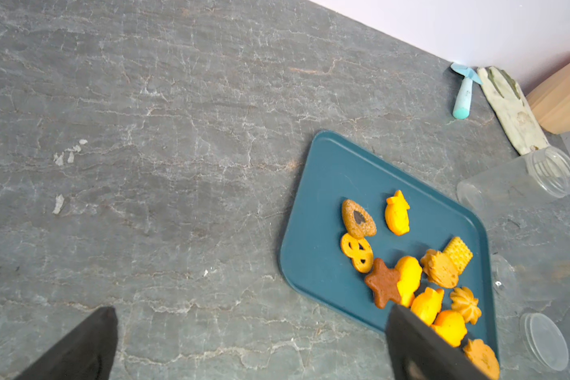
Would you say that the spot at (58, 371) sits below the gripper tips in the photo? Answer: yes
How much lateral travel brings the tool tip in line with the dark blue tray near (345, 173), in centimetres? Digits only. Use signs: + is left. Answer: -14.2
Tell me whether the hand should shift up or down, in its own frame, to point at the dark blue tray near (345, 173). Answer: down
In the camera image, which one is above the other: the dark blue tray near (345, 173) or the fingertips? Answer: the dark blue tray near (345, 173)
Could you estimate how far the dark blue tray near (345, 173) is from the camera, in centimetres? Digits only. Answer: 38.5
